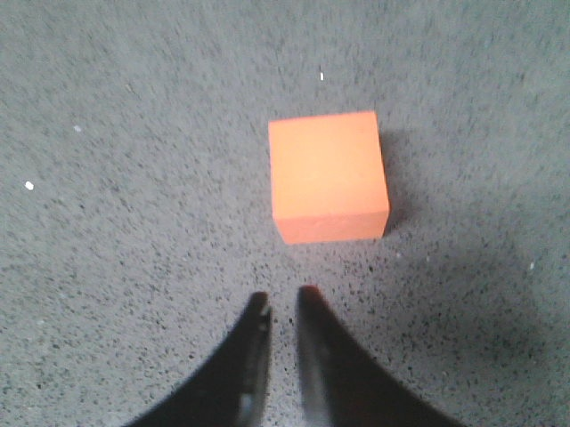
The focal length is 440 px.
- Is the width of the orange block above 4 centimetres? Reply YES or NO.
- YES
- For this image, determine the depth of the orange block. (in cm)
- ~23.1 centimetres
